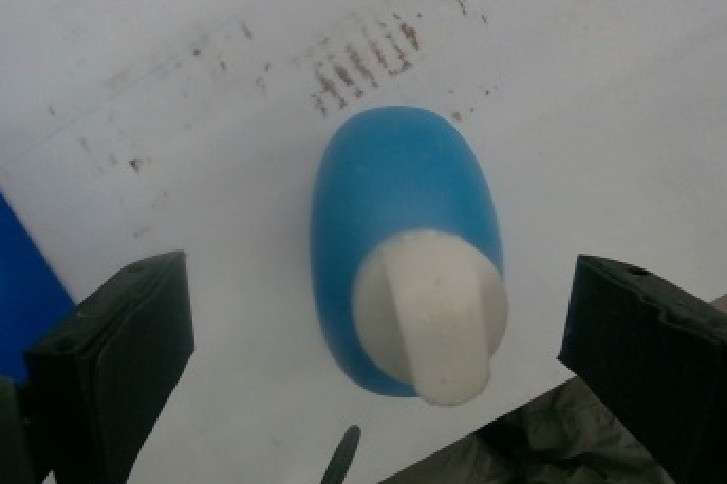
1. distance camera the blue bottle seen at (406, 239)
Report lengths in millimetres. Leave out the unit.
98
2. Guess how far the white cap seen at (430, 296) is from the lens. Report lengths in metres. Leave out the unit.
0.088
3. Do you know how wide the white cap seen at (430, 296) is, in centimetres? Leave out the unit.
3.1
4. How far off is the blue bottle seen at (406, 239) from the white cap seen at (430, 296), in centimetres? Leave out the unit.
1.6
